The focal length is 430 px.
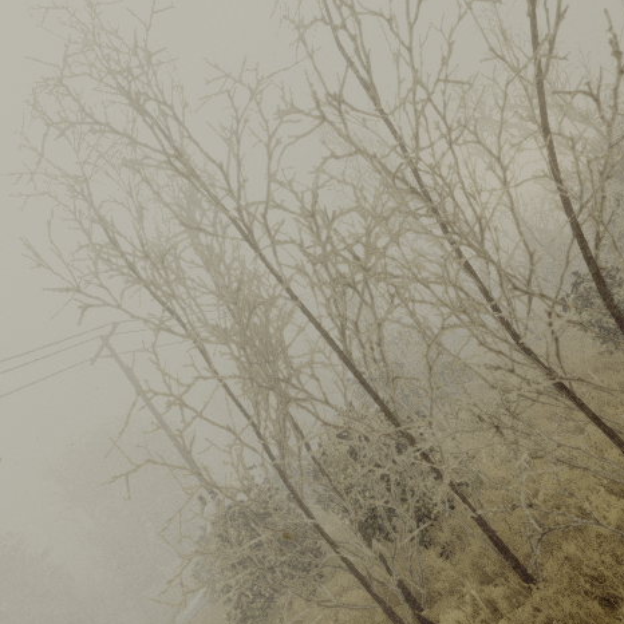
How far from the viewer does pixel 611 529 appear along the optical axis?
4690 mm

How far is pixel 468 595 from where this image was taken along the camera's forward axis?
19.7ft

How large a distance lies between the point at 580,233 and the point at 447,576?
5.70 metres

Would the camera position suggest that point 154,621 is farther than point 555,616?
Yes

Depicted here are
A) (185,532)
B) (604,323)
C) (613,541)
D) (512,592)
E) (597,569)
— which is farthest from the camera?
(185,532)

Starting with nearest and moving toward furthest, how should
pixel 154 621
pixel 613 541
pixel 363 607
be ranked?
1. pixel 613 541
2. pixel 363 607
3. pixel 154 621

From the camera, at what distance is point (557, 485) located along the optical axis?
270 inches

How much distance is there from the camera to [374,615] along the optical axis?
7.70 meters

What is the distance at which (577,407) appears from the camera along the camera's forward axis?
552 centimetres

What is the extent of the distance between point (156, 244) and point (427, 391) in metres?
8.14

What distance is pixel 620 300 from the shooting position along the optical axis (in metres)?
10.7

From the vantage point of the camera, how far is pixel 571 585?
5031 millimetres

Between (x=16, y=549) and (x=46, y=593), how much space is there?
3747mm

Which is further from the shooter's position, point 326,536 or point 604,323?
point 604,323

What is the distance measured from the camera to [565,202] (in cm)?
480

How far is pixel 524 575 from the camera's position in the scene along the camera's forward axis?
564cm

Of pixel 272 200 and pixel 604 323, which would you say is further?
pixel 604 323

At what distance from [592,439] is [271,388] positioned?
5870 millimetres

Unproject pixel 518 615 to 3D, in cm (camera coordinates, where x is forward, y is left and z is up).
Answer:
(535, -252, -377)
